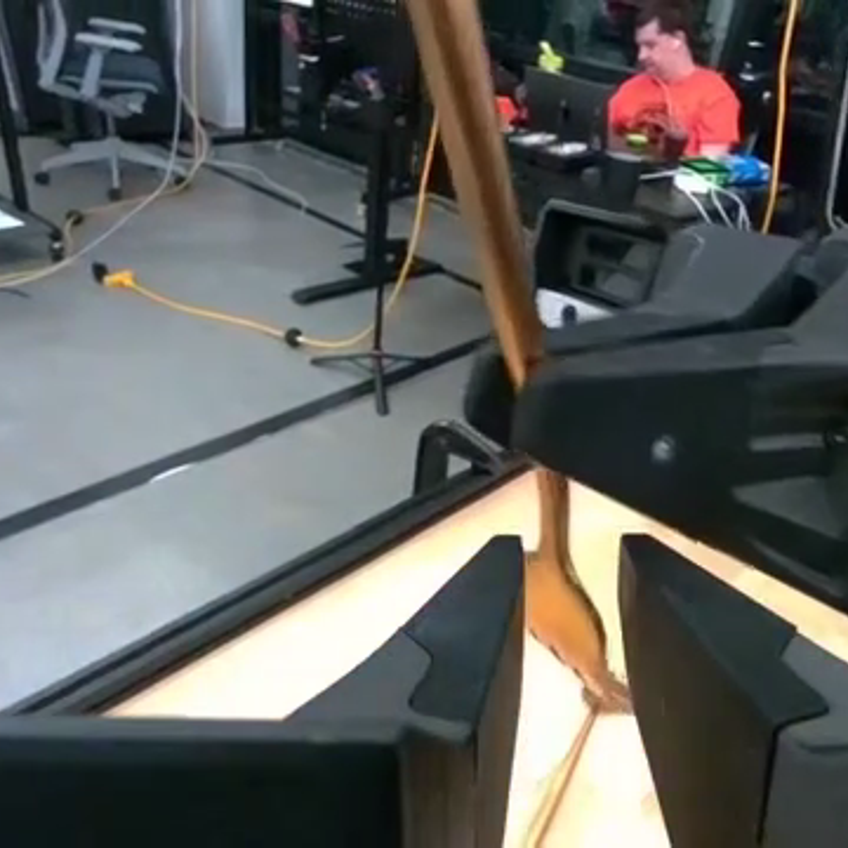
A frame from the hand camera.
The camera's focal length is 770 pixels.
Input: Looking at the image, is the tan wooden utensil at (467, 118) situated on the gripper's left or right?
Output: Left, I think.
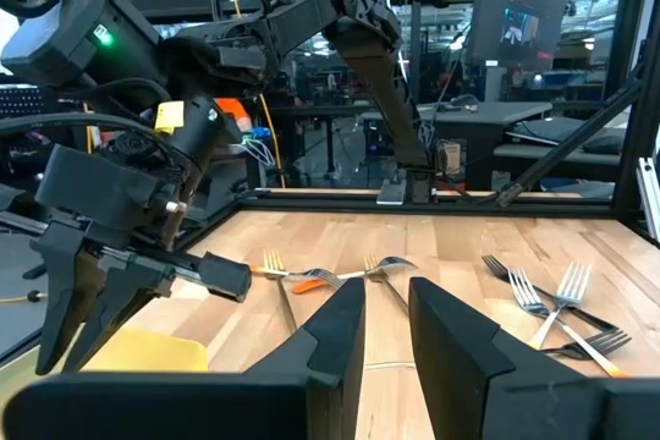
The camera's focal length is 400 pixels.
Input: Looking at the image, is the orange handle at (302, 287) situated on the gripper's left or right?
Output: Left, I think.
